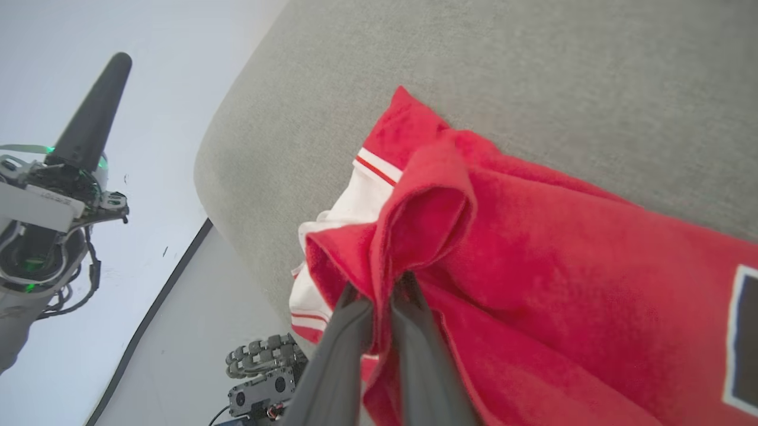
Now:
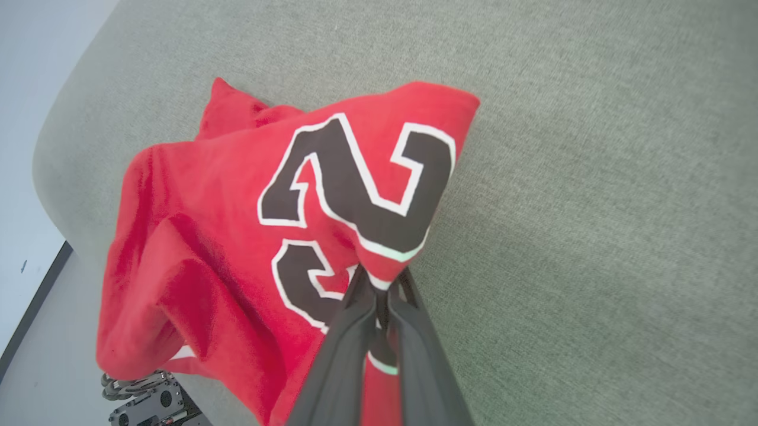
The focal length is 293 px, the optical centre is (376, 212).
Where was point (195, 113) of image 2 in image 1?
[361, 122]
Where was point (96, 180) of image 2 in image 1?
[259, 181]
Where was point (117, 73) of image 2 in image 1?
[278, 88]
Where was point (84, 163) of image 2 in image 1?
[248, 166]
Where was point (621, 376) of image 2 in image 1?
out of view
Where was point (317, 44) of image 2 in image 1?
[497, 52]
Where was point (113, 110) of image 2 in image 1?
[276, 120]
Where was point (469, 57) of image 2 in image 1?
[697, 59]
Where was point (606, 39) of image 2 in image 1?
out of view
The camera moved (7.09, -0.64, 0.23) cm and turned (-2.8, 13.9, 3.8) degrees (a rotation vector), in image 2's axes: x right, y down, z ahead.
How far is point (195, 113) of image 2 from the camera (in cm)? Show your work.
In image 1: (361, 122)
Lens distortion: small
Without the rotation = (361, 122) rotated by (2.8, -13.9, -3.8) degrees = (280, 105)
Disparity in x = 280 - 195 = 85 px
Pixels from centre = 280 - 376 = -96 px
Depth = (focal length × move right - pixels from centre × move ahead) / disparity = (293 × 7.09 - (-96) × 0.23) / 85 = (2077.37 - (-22.08)) / 85 = 2099.45 / 85 = 24.7 cm
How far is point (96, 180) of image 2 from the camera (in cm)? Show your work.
In image 1: (259, 181)
Lens distortion: too large to triangulate
Depth ≈ 28.1 cm
